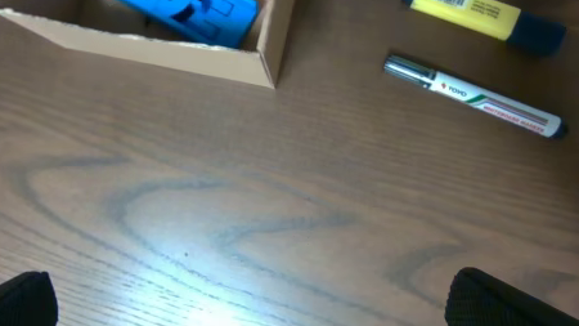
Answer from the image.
**need width of the black cap at (538, 34)
Use metres.**
The black cap at (538, 34): about 0.023 metres.

**What is the maximum extent of the black cap at (538, 34)? Use metres.**
0.034 metres, roughly.

**How far does the camera sit from the black cap at (538, 34)? Use metres.**
Looks like 0.301 metres.

